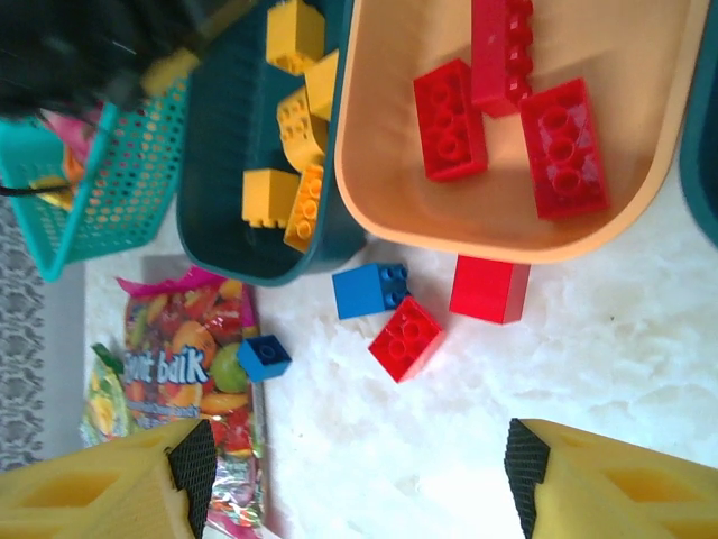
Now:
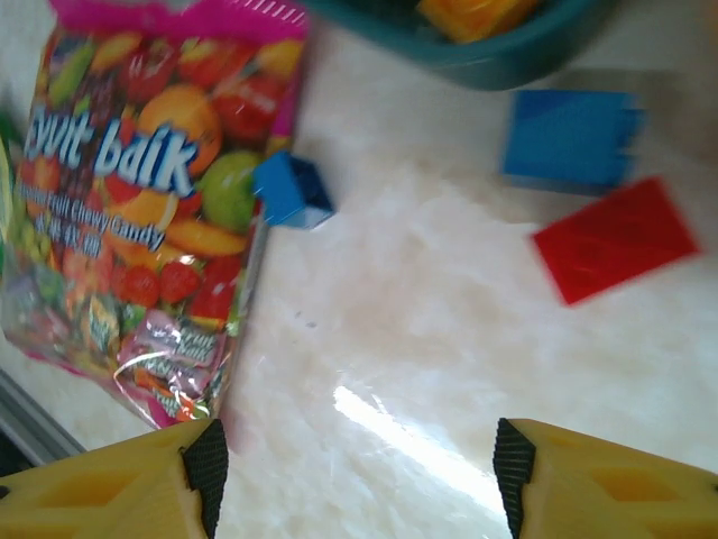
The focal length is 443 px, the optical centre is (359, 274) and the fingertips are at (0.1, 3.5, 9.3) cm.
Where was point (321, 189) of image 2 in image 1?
[278, 350]
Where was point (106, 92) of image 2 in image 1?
[155, 335]
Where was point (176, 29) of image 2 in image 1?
[181, 288]
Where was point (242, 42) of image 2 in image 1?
[212, 285]
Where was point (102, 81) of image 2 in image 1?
[152, 329]
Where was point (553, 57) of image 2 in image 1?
[347, 244]
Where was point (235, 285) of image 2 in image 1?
[249, 425]
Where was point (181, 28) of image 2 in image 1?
[182, 287]
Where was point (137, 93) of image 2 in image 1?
[169, 332]
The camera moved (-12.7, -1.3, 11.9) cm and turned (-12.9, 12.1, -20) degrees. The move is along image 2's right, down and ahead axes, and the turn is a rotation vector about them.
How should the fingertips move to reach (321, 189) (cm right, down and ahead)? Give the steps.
Same point in image 1: (278, 350)
Lens distortion: small
Without the rotation = (278, 350) rotated by (12.9, -12.1, 20) degrees = (173, 202)
Disparity in x = 173 − 321 = -148 px
Pixels from centre = 173 − 359 = -186 px
Depth = (focal length × move right − pixels from centre × move ahead) ÷ disparity = (443 × (-12.7) − (-186) × 11.9) ÷ (-148) = (-5626.1 − (-2213.4)) ÷ (-148) = -3412.7 ÷ (-148) = 23.1 cm
Right of the camera = (x − centre x) × depth ÷ focal length = (321 − 359) × 23.1 ÷ 443 = -2.0 cm
Down from the camera = (y − centre y) × depth ÷ focal length = (189 − 274) × 23.1 ÷ 443 = -4.4 cm
Offset = (right, down, depth) − fingertips = (-2.0, -4.4, 23.1) − (0.1, 3.5, 9.3) = (-2.1, -7.9, 13.8) cm
If I closed now, would that point be between the fingertips? no
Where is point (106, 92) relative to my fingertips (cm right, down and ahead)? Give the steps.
Same point in image 1: (155, 335)
Lens distortion: small
Without the rotation = (155, 335) rotated by (12.9, -12.1, 20) degrees = (33, 135)
Disparity in x = 33 − 106 = -73 px
Pixels from centre = 33 − 359 = -326 px
Depth = (focal length × move right − pixels from centre × move ahead) ÷ disparity = (443 × (-12.7) − (-326) × 11.9) ÷ (-73) = (-5626.1 − (-3879.4)) ÷ (-73) = -1746.7 ÷ (-73) = 23.9 cm
Right of the camera ≈ -13.8 cm
Down from the camera ≈ -10.0 cm
Offset = (right, down, depth) − fingertips = (-13.8, -10.0, 23.9) − (0.1, 3.5, 9.3) = (-13.9, -13.5, 14.6) cm
If I closed now, would that point be between the fingertips? no
